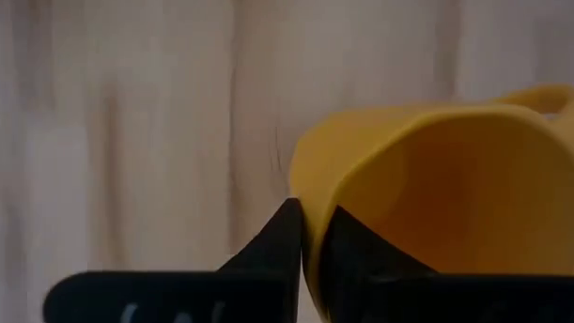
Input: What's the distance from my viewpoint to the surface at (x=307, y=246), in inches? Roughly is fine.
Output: 3 inches.
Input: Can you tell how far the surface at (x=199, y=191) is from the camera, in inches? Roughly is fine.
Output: The camera is 8 inches from the surface at (x=199, y=191).
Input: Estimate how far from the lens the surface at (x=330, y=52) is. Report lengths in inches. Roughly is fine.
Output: Depth: 7 inches.
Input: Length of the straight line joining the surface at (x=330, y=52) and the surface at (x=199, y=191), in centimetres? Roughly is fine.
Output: About 12 centimetres.
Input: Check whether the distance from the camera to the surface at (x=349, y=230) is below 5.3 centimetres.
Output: No.
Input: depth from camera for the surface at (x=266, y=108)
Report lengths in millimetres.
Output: About 189 millimetres from the camera.
